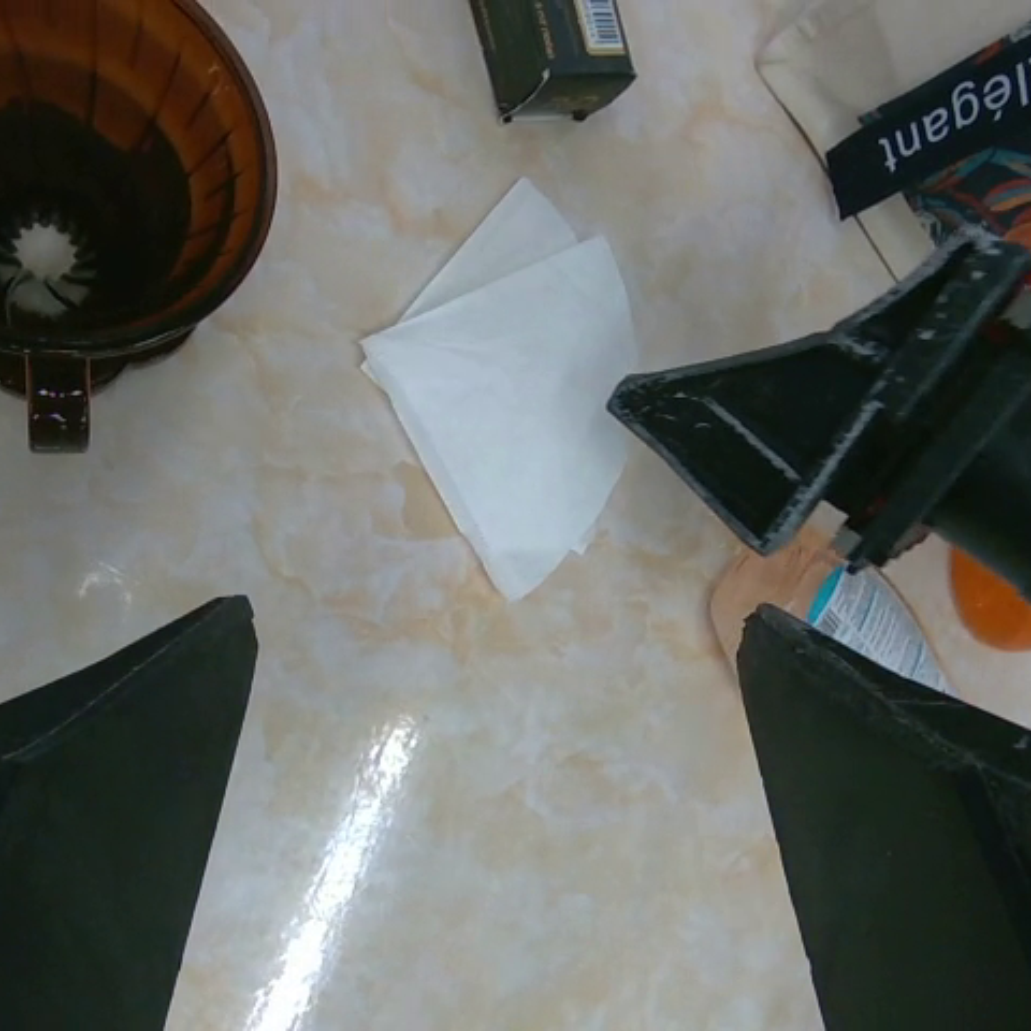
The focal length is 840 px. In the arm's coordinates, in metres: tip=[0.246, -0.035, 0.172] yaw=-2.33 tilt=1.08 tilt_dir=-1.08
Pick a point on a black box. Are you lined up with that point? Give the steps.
Black box: at (557, 59)
Spot straight below the gripper: (264, 622)
Error right in the image ~ 0.092 m
Error up in the image ~ 0.210 m
Image right, in the arm's axes = (cos(yaw), sin(yaw)) = (cos(-2.33), sin(-2.33)) = (-0.688, -0.725)
Image up, in the arm's axes = (-sin(yaw), cos(yaw)) = (0.725, -0.688)
Move = error right * image right + error up * image up = 0.092 * (-0.688, -0.725) + 0.210 * (0.725, -0.688) = (0.089, -0.211) m
Target = tip + move = (0.246, -0.035) + (0.089, -0.211) = (0.335, -0.246) m
Distance to move = sqrt(0.089**2 + (-0.211)**2) = 0.229 m
Lined up (within 0.02 m)? 0.229 >= 0.02, so no
